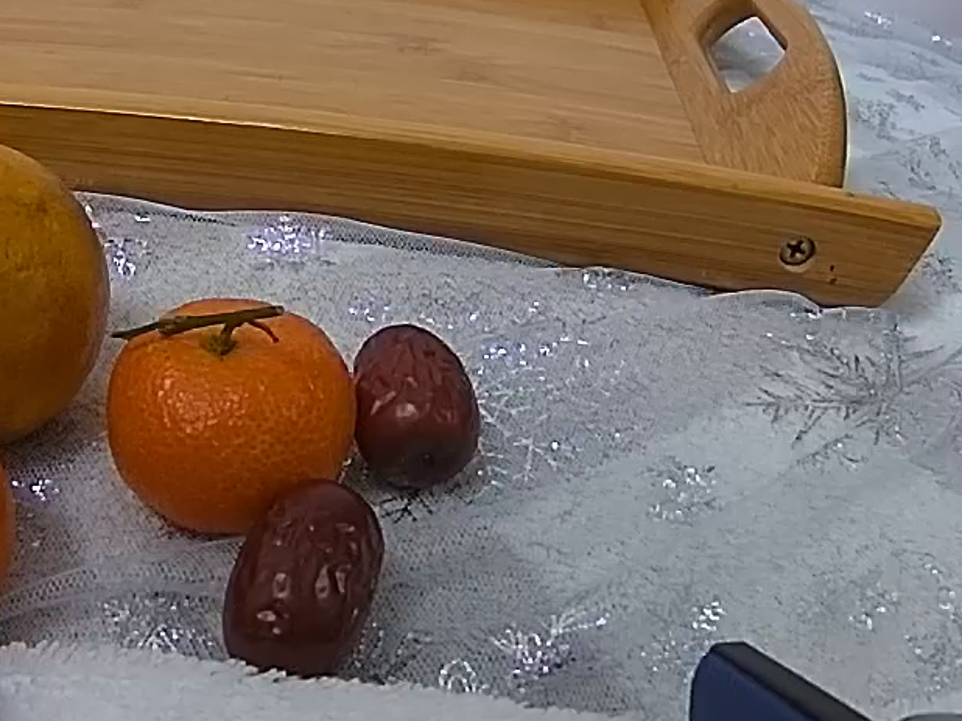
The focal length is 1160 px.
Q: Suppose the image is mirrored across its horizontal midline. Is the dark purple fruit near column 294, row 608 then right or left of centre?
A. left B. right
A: A
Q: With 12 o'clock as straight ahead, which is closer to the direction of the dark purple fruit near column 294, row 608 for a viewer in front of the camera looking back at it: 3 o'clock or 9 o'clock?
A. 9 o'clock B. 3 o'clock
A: B
